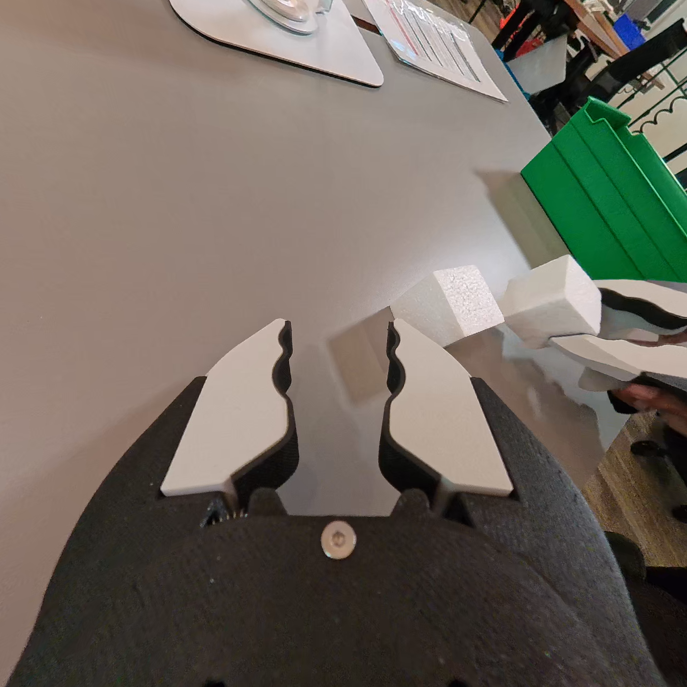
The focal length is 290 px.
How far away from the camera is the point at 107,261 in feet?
0.484

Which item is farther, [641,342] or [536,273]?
[641,342]

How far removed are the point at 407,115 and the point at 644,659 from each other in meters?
0.448

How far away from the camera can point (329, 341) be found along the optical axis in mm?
191

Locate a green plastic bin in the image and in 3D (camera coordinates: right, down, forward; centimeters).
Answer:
(609,193), at (34.2, -19.3, 37.0)

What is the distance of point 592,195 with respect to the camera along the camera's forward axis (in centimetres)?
38.6

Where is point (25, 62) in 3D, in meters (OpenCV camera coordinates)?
(-0.180, -0.159, 0.163)

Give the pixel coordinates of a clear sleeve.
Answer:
[438,48]

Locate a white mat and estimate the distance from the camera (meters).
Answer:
(297, 44), 0.287 meters

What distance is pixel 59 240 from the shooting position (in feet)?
0.463

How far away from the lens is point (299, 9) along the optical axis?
29.6 cm

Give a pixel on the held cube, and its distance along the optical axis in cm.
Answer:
[554,303], 21.2 cm

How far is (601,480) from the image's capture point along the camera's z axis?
4.745 ft

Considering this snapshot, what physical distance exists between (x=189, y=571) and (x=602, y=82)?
377.9 centimetres

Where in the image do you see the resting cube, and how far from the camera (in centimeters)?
(451, 308), 18.1 centimeters

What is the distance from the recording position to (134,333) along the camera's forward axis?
142mm

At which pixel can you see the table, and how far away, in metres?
(223, 186), 0.195 metres

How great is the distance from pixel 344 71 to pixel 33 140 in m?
0.295

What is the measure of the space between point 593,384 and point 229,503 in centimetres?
30.1

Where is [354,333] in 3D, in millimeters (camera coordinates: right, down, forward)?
(8, -7, 203)

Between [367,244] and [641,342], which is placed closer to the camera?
[367,244]

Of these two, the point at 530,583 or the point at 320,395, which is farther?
the point at 320,395

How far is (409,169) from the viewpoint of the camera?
30.8 cm
